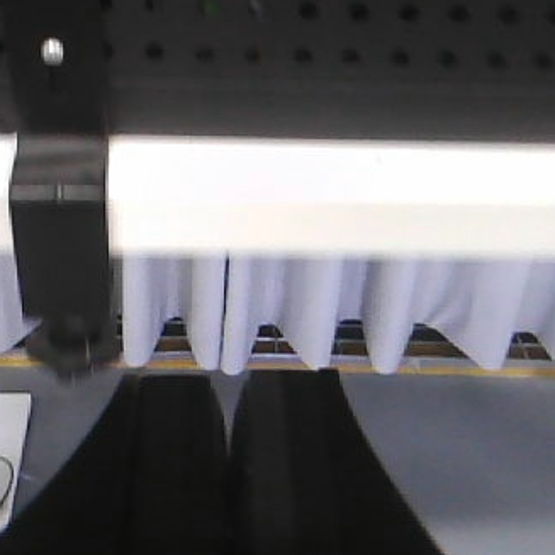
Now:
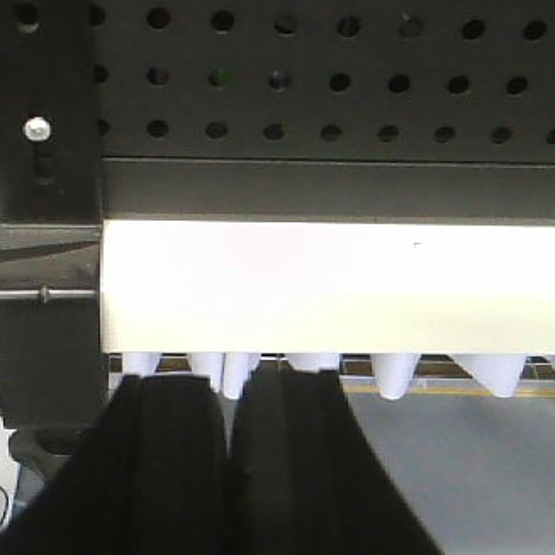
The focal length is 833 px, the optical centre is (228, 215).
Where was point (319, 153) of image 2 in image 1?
[292, 74]
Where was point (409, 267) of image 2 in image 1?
[370, 175]
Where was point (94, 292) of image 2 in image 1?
[101, 195]
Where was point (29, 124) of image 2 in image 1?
[46, 47]
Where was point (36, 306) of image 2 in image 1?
[52, 206]
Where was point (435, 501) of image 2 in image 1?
[426, 474]
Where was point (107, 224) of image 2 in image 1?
[112, 142]
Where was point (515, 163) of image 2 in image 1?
[460, 85]
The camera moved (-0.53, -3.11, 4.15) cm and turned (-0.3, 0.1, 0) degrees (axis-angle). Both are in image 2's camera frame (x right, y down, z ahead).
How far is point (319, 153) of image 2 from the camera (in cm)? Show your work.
Match in image 1: (292, 74)
Lens distortion: small
With the camera's turn undone = (292, 74) rotated by (0.3, -0.1, 0) degrees = (291, 70)
Parallax in y = 70 − 153 = -83 px
Pixels from centre = 70 − 215 = -145 px
Depth = (focal length × move down − pixels from centre × move ahead) ÷ parallax = (833 × (-3.11) − (-145) × 4.15) ÷ (-83) = (-2590.63 − (-601.75)) ÷ (-83) = -1988.88 ÷ (-83) = 24.0 cm
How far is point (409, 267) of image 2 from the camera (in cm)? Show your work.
Match in image 1: (370, 175)
Lens distortion: small
With the camera's turn undone = (370, 175) rotated by (0.3, -0.1, 0) degrees = (369, 171)
Parallax in y = 171 − 267 = -96 px
Pixels from centre = 171 − 215 = -44 px
Depth = (focal length × move down − pixels from centre × move ahead) ÷ parallax = (833 × (-3.11) − (-44) × 4.15) ÷ (-96) = (-2590.63 − (-182.6)) ÷ (-96) = -2408.03 ÷ (-96) = 25.1 cm
